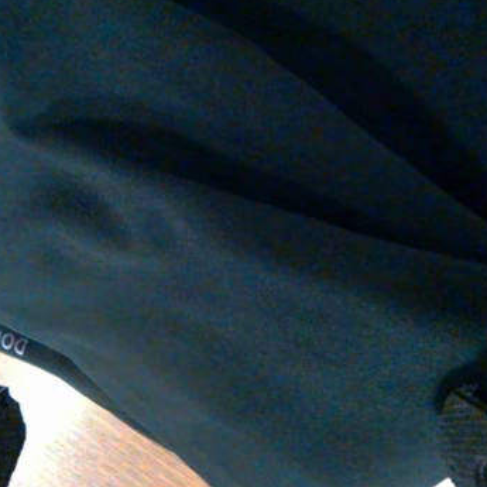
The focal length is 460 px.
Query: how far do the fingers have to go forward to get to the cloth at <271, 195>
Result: Approx. 30 millimeters
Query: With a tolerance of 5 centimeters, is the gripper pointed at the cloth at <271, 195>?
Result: Yes
